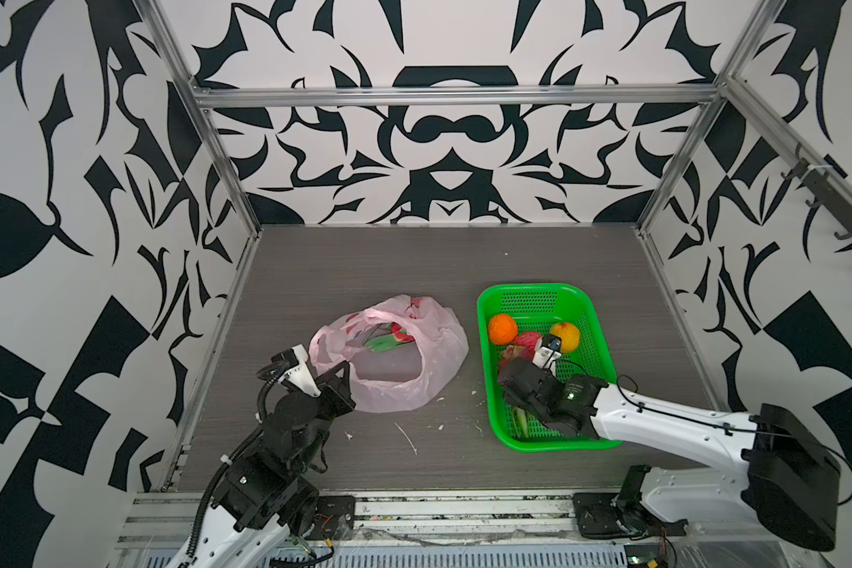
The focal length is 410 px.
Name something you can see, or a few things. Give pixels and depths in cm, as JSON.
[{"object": "small green-lit circuit board", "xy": [648, 565], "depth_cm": 71.3}, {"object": "white slotted cable duct", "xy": [558, 558], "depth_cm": 71.6}]
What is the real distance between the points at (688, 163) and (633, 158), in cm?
13.4
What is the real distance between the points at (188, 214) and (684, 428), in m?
1.049
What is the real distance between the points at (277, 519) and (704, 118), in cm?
121.6
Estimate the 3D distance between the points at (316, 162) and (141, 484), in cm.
81.6
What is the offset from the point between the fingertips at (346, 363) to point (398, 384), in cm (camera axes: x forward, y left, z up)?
-0.7, -9.8, -3.6
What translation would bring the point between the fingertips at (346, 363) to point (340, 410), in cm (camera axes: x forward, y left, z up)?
-8.8, -0.9, -5.6
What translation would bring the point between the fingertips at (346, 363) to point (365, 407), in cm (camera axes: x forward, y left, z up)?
6.7, -2.6, -10.4
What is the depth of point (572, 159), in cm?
113.3
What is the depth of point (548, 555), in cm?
72.0
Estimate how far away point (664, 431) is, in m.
0.505
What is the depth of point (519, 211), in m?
1.262
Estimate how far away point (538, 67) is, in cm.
93.6
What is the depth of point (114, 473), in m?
0.727
